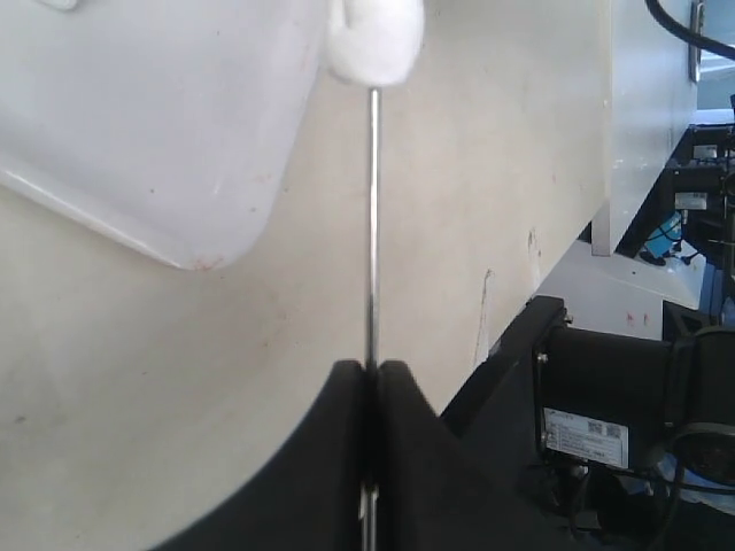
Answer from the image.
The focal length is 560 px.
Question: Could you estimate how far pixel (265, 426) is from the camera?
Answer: Roughly 215 millimeters from the viewpoint.

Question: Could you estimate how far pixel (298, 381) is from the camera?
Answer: Roughly 230 millimeters from the viewpoint.

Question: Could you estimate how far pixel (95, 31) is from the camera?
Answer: Roughly 154 millimeters from the viewpoint.

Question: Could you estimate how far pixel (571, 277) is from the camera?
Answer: Roughly 1512 millimeters from the viewpoint.

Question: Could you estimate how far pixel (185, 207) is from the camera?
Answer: Roughly 178 millimeters from the viewpoint.

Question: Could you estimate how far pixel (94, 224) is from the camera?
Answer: Roughly 148 millimeters from the viewpoint.

